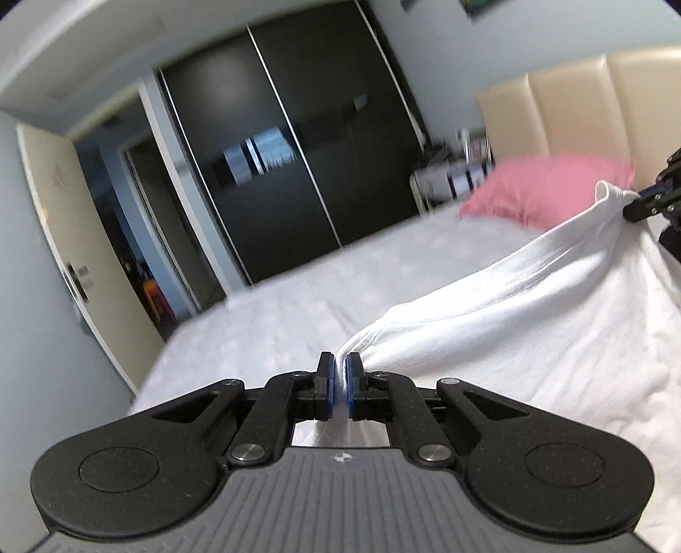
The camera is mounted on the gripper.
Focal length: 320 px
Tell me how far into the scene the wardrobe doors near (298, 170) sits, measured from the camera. It's 75.7 in away.
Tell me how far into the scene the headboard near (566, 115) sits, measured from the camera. It's 33.0 in away.
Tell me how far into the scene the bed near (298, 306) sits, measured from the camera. It's 40.3 in away.
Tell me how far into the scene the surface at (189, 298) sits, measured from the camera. It's 102.6 in away.
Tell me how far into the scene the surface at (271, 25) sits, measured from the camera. It's 63.3 in away.
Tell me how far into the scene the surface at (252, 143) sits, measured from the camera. It's 72.0 in away.
